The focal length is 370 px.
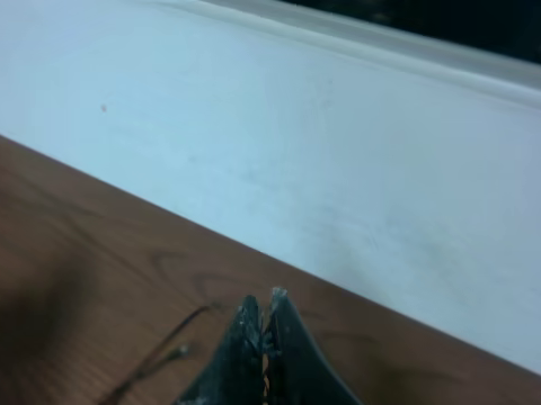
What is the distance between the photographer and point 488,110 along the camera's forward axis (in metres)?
0.367

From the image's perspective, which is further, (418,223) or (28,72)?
(28,72)

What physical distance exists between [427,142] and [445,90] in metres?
0.058

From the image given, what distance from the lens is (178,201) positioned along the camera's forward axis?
636 millimetres

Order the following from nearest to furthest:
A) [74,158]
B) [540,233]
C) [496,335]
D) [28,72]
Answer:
[540,233] → [496,335] → [28,72] → [74,158]

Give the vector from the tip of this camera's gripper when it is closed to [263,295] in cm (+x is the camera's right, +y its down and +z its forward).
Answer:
(-0.8, 10.9, 47.2)

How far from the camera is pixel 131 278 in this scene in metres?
0.554

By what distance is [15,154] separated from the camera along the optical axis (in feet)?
2.409

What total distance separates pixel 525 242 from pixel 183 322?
0.441 meters

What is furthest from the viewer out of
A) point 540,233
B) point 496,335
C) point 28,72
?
point 28,72

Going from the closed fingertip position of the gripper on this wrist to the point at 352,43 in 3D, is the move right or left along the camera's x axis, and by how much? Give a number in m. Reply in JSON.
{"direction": "right", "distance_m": 0.087}

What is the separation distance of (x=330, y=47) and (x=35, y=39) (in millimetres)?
482

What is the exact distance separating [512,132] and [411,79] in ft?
0.364

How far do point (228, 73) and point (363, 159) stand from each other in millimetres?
200

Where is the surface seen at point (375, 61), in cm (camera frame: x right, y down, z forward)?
(10.9, -14.7, 38.2)

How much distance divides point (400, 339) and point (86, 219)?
55.1cm

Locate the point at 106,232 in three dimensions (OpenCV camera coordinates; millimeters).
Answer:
(-282, 51, 617)

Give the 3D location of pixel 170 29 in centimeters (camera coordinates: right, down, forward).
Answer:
(-12.7, -21.9, 45.6)

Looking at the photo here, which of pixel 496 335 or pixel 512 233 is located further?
pixel 496 335

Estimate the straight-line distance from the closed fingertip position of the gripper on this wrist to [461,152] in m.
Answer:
0.379

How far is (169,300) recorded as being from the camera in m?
0.535

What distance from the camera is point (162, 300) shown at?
0.533 meters

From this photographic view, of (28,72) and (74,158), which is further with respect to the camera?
(74,158)

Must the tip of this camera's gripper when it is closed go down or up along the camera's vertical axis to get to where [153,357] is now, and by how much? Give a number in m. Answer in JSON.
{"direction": "down", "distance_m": 0.167}

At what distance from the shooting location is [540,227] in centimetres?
40.8

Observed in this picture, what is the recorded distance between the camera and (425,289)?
518 millimetres

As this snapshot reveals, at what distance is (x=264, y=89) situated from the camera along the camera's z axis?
45.0cm
